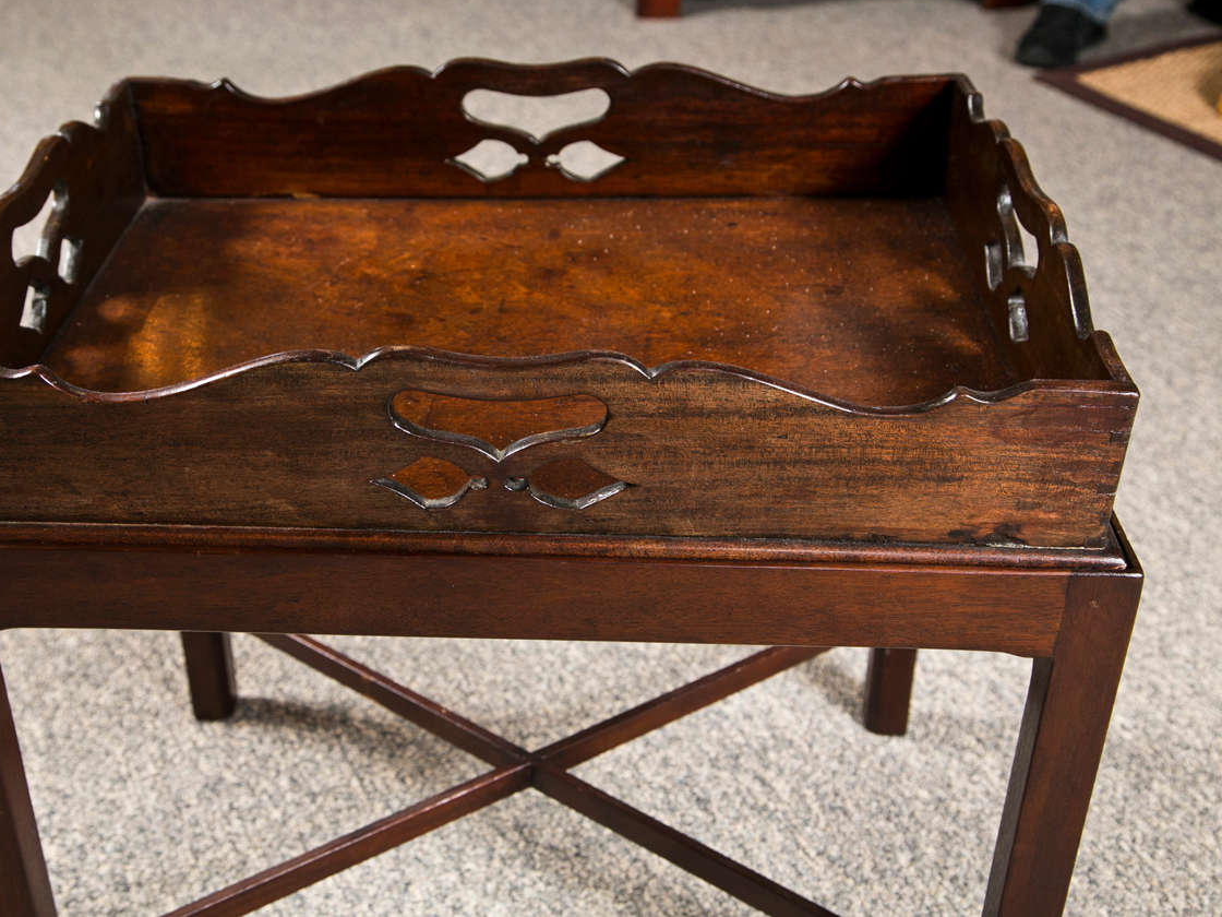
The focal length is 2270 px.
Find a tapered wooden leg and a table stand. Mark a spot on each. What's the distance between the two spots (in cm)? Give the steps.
Tapered wooden leg: at (1061, 747), depth ≈ 121.6 cm
Table stand: at (510, 603), depth ≈ 122.0 cm
Offset across the image ≈ 30.4 cm
Depth offset = 122.0 − 121.6 = 0.4 cm
Distance = √(offset across the image² + depth offset²) = √(30.4² + 0.4²) = 30.4 cm
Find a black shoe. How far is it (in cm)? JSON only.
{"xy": [1057, 38], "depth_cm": 301.1}
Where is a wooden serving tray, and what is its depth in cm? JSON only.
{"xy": [529, 320], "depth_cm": 139.0}
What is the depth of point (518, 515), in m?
1.203
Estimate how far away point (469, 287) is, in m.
1.423
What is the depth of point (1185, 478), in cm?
203.0
